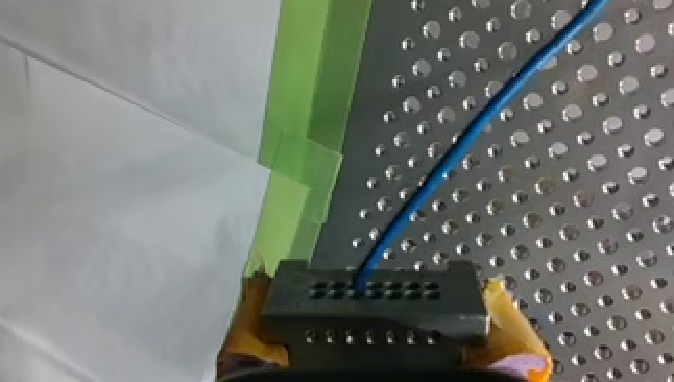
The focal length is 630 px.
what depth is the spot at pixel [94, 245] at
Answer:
46.7 cm.
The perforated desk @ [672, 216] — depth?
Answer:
30.7 cm.
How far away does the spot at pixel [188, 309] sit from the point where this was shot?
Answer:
44.5 cm.
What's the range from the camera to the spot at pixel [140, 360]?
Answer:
48.0 cm.
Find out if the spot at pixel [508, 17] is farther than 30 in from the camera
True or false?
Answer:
False.
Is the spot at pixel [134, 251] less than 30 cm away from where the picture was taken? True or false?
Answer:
False.
